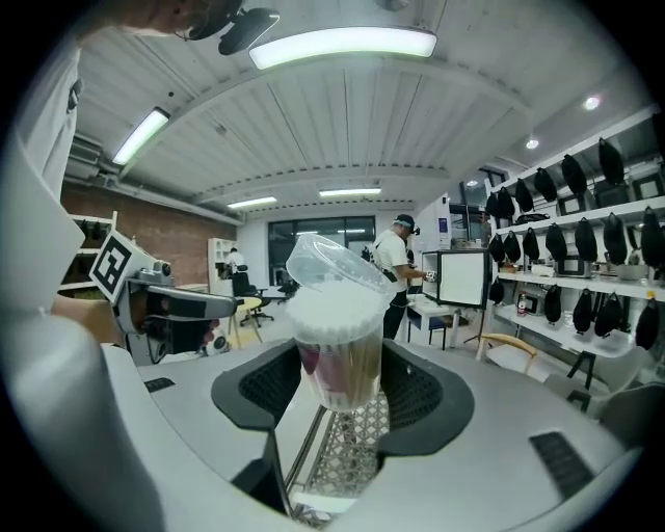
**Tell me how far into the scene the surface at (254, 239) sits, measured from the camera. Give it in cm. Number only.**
468.0

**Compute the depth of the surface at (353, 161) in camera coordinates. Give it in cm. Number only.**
238.1

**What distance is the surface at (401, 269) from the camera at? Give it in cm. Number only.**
133.5

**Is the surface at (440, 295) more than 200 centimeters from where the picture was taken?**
no

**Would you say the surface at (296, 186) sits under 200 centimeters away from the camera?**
no

